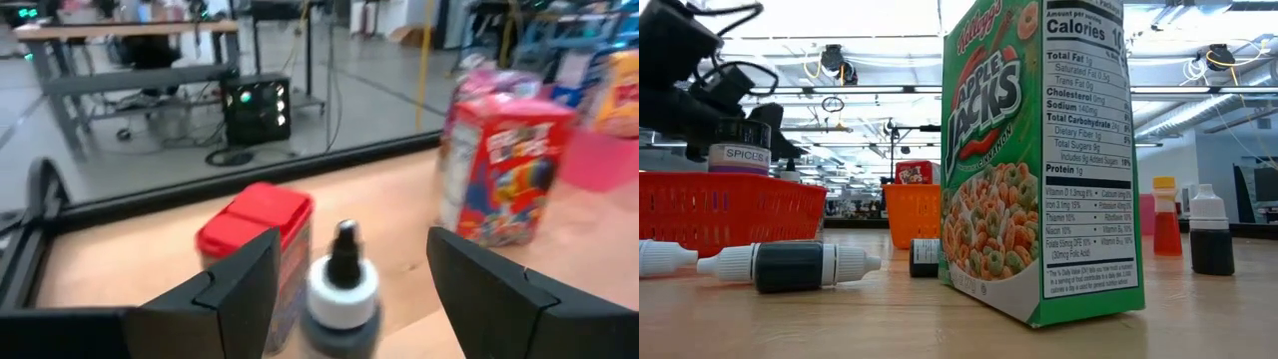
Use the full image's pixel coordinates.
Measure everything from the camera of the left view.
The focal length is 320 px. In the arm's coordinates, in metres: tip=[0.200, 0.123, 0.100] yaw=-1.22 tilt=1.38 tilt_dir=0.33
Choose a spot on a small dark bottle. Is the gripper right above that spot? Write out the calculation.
Small dark bottle: at (342, 289)
Spot straight below the gripper: (342, 297)
Offset right in the picture ≈ 0.000 m
Offset up in the picture ≈ 0.003 m
Picture right, in the arm's axes = (cos(yaw), sin(yaw)) = (cos(-1.22), sin(-1.22)) = (0.344, -0.939)
Picture up, in the arm's axes = (-sin(yaw), cos(yaw)) = (0.939, 0.344)
Move = offset right * picture right + offset up * picture up = 0.000 * (0.344, -0.939) + 0.003 * (0.939, 0.344) = (0.003, 0.001) m
Goal = tip + move = (0.200, 0.123) + (0.003, 0.001) = (0.203, 0.124) m
Distance to move = sqrt(0.003^2 + 0.001^2) = 0.003 m
Lined up (within 0.02 m)? 0.003 < 0.02, so yes
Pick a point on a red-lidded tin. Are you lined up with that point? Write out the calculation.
Red-lidded tin: at (262, 210)
Spot straight below the gripper: (342, 297)
Offset right in the picture ≈ -0.042 m
Offset up in the picture ≈ 0.066 m
Picture right, in the arm's axes = (cos(yaw), sin(yaw)) = (cos(-1.22), sin(-1.22)) = (0.344, -0.939)
Picture up, in the arm's axes = (-sin(yaw), cos(yaw)) = (0.939, 0.344)
Move = offset right * picture right + offset up * picture up = -0.042 * (0.344, -0.939) + 0.066 * (0.939, 0.344) = (0.048, 0.062) m
Goal = tip + move = (0.200, 0.123) + (0.048, 0.062) = (0.248, 0.185) m
Distance to move = sqrt(0.048^2 + 0.062^2) = 0.078 m
Lined up (within 0.02 m)? 0.078 >= 0.02, so no
